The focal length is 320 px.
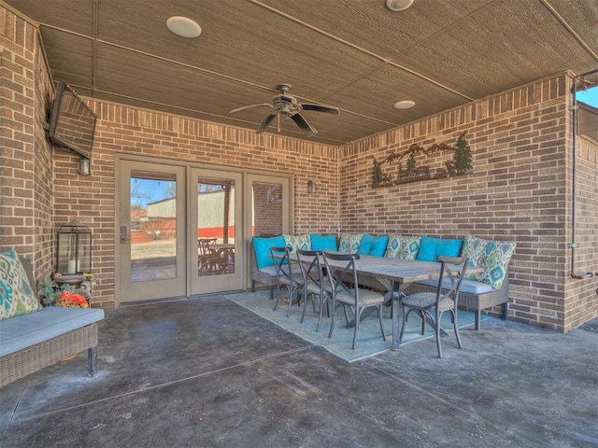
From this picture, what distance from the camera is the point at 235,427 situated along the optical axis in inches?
71.7

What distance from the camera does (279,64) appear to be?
11.1ft

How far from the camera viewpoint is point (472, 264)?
3.89 m

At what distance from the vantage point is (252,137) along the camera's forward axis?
5695 millimetres

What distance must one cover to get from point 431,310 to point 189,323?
266 centimetres

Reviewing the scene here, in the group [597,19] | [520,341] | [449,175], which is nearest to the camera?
[597,19]

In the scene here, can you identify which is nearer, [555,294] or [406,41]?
[406,41]

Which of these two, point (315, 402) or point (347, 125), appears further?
point (347, 125)

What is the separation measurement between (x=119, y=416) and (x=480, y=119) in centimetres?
499

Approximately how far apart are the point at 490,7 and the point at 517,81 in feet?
5.34

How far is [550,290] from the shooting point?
355cm

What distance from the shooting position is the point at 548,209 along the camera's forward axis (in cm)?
362

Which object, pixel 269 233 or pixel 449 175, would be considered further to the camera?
pixel 269 233

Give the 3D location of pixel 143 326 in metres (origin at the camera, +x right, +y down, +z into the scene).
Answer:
(-1.77, 1.17, 3.65)

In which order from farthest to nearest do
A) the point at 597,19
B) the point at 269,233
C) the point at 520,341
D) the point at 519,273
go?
1. the point at 269,233
2. the point at 519,273
3. the point at 520,341
4. the point at 597,19

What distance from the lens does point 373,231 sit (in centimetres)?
593

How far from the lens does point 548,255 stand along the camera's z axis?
3.60 m

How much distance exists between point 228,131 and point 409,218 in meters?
3.38

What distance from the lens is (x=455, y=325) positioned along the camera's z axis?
2.94m

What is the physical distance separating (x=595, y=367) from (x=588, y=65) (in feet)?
9.81

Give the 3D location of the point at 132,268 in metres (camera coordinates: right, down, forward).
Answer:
(-2.44, 0.65, 4.68)

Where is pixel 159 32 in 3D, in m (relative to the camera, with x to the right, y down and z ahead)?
(-1.23, -1.69, 2.82)

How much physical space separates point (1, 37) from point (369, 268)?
3.70 meters
